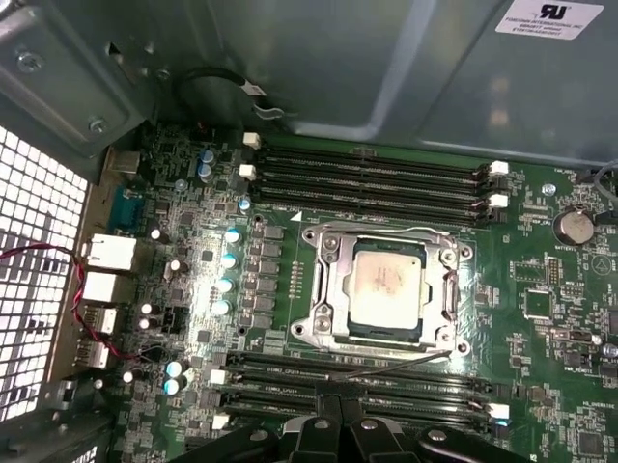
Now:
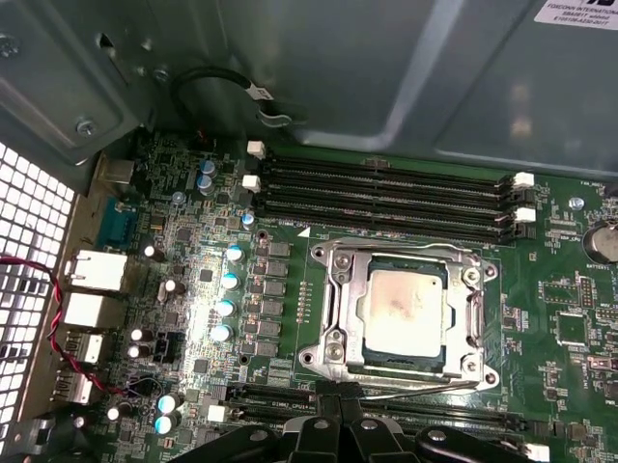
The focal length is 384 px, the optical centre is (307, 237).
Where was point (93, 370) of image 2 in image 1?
[108, 340]
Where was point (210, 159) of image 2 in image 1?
[210, 149]
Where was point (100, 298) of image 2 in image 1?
[114, 276]
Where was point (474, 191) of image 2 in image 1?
[454, 178]
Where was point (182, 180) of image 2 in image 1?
[184, 169]
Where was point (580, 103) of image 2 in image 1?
[546, 100]
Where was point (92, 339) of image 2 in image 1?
[107, 312]
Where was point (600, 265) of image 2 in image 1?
[567, 247]
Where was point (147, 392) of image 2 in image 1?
[156, 358]
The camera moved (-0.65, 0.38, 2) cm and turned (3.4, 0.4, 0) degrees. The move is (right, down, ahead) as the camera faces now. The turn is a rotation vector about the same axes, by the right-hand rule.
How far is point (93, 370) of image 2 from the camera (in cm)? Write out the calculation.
In image 1: (108, 340)
Lens distortion: small
With the camera's turn undone = (108, 340) rotated by (-3.4, -0.4, 0) degrees = (101, 365)
Parallax in x = 101 - 93 = 8 px, too small to triangulate
Depth by eye ≈ 18.0 cm
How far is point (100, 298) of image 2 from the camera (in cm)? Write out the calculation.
In image 1: (114, 276)
Lens distortion: small
With the camera's turn undone = (114, 276) rotated by (-3.4, -0.4, 0) degrees = (109, 299)
Parallax in x = 109 - 100 = 9 px, too small to triangulate
Depth by eye ≈ 17.2 cm
